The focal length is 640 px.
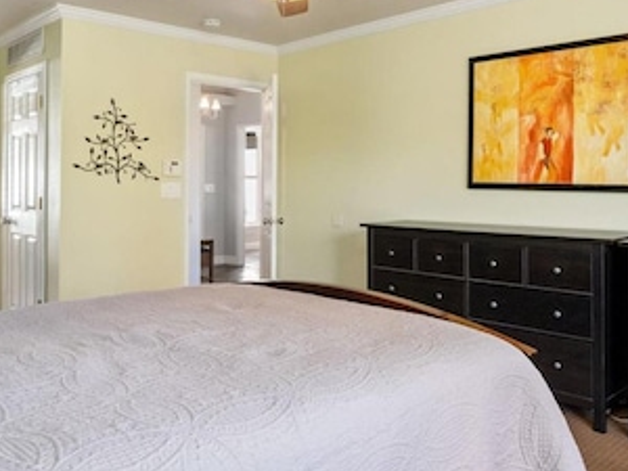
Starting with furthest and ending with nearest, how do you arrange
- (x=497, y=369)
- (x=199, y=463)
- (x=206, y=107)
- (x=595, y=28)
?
(x=206, y=107) → (x=595, y=28) → (x=497, y=369) → (x=199, y=463)

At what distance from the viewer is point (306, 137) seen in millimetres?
5305

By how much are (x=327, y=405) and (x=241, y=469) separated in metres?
0.26

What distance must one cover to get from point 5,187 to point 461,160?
3687 millimetres

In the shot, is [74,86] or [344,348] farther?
[74,86]

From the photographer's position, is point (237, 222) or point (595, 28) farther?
point (237, 222)

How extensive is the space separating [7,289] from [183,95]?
85.1 inches

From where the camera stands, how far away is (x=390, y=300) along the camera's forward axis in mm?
2415

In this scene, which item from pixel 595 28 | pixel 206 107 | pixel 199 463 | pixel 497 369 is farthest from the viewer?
pixel 206 107

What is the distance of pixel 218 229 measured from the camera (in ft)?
31.1

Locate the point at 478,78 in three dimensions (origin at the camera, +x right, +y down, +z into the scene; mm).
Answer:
(1063, -1025, 4103)

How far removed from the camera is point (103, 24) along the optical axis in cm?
447

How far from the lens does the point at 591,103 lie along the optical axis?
11.9 feet

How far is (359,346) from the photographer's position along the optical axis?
5.90 feet

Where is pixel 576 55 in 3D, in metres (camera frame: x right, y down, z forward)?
(1.51, -1.04, 3.65)

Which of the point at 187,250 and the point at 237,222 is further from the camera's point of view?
the point at 237,222

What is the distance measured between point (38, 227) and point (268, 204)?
1808mm

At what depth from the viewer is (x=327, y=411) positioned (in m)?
1.38

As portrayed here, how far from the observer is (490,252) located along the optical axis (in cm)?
351

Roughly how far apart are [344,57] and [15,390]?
4.02 metres

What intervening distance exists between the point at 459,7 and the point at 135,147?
8.26 feet

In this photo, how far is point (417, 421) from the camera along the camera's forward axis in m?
1.53

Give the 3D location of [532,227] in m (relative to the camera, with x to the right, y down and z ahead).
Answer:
(1.31, -0.06, 3.85)
